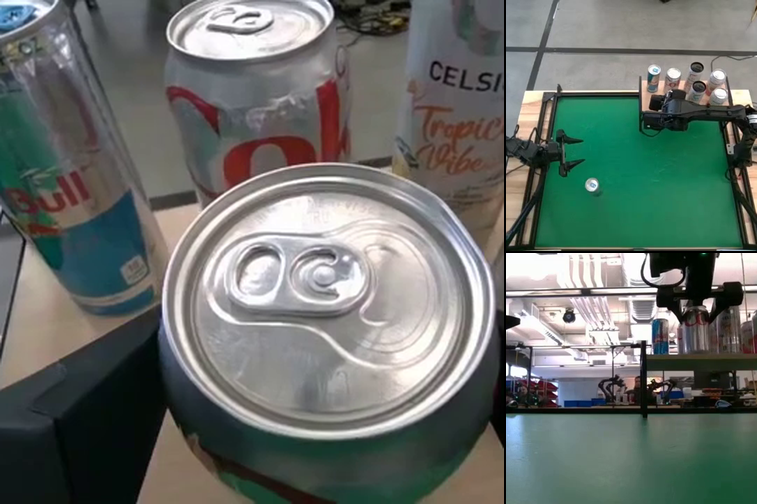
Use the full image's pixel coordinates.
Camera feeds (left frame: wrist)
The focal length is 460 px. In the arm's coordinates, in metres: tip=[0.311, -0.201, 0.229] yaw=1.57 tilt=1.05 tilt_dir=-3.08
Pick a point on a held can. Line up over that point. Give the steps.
Held can: pixel (326, 317)
Going straight down, the gripper lands at: (333, 329)
Offset right in the image ≈ -0.001 m
Offset up in the image ≈ -0.013 m (measured in the arm's xy plane; from this camera angle, the point appears above the landing spot)
Image right, in the arm's axes = (cos(yaw), sin(yaw)) = (cos(1.57), sin(1.57)) = (0.001, 1.000)
Image up, in the arm's axes = (-sin(yaw), cos(yaw)) = (-1.000, 0.001)
Move = offset right × image right + offset up × image up = -0.001 × (0.001, 1.000) + (-0.013) × (-1.000, 0.001) = (0.013, -0.001) m
Target = tip + move = (0.311, -0.201) + (0.013, -0.001) = (0.324, -0.202) m
Distance to move = √(0.013² + (-0.001)²) = 0.013 m
Lined up already (within 0.02 m)? 0.013 < 0.02, so yes
